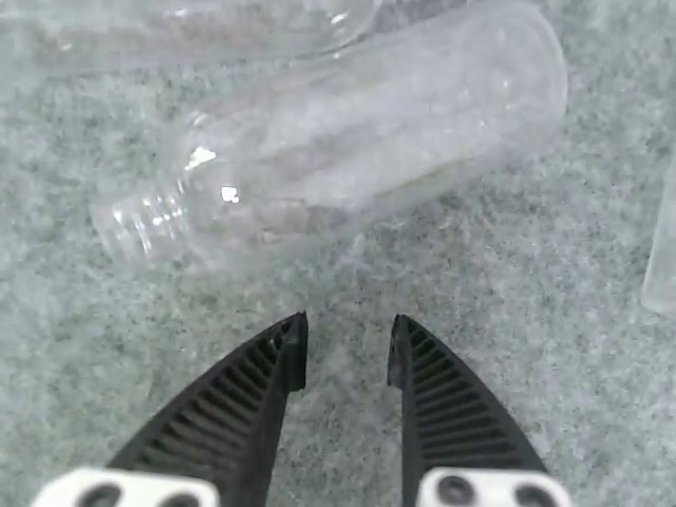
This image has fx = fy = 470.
Find the depth of the capless bottle at (x=350, y=137).
(A) 3.6 in (B) 2.3 in (C) 1.5 in (D) 5.5 in
=> D
Along the viewing direction, how far away is the spot at pixel (x=34, y=134)?
(A) 5.0 in (B) 26.0 in (C) 8.6 in (D) 14.9 in
=> A
Which would the camera see as farther away: the spot at pixel (x=251, y=392) or the spot at pixel (x=499, y=314)?
(A) the spot at pixel (x=251, y=392) (B) the spot at pixel (x=499, y=314)
=> B
